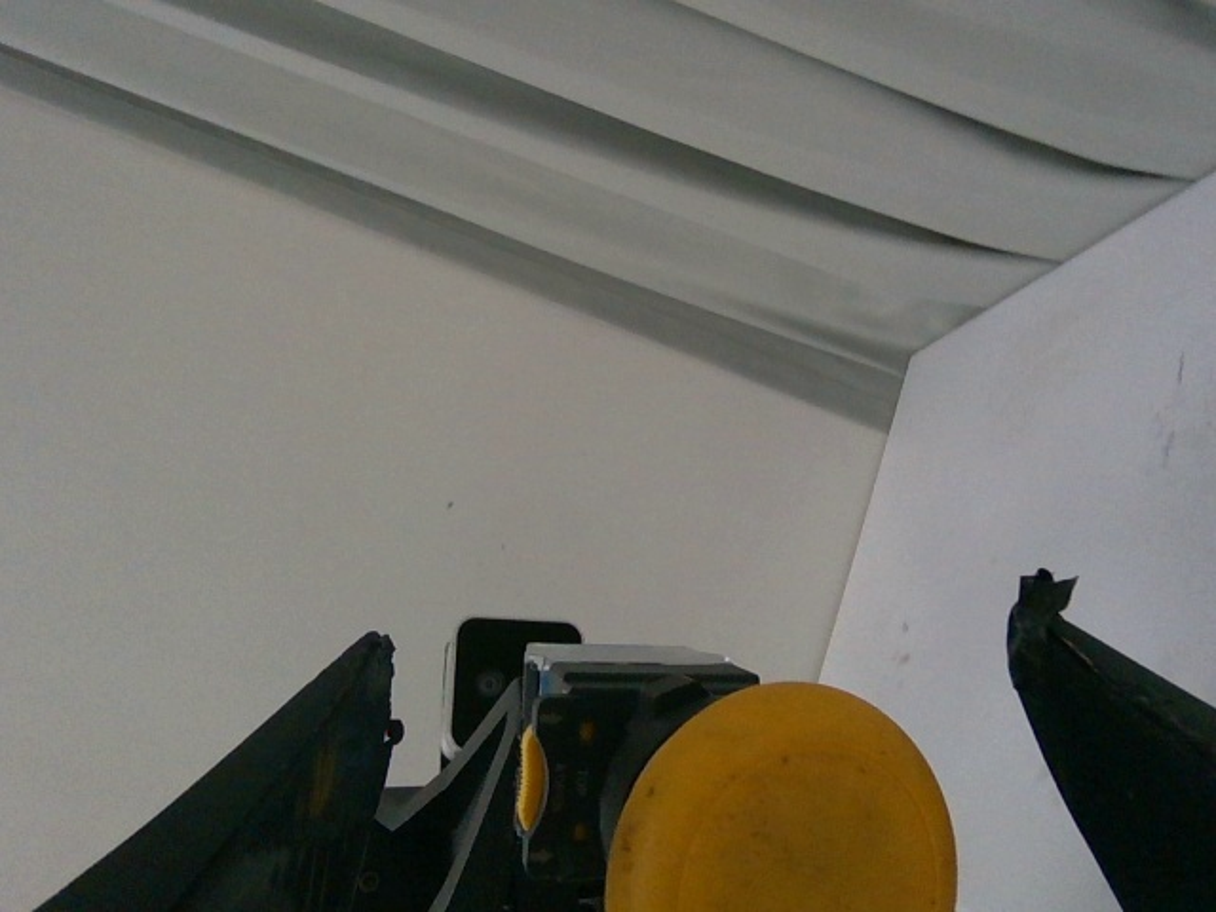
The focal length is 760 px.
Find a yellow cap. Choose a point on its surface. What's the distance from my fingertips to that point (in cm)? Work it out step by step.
Where the fingertips would meet: pixel (668, 635), depth ≈ 10.0 cm
Yellow cap: pixel (791, 798), depth ≈ 7.0 cm
Ahead = object depth - fingertip depth = 7.0 - 10.0 = -3.0 cm
Right of the fingertips ≈ 0.9 cm
Down from the fingertips ≈ 0.9 cm
Total distance = √(ahead² + right² + down²) = √((-3.0)² + 0.9² + 0.9²) = 3.3 cm
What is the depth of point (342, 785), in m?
0.083
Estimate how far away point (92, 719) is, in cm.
73.3
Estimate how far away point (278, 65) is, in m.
0.624
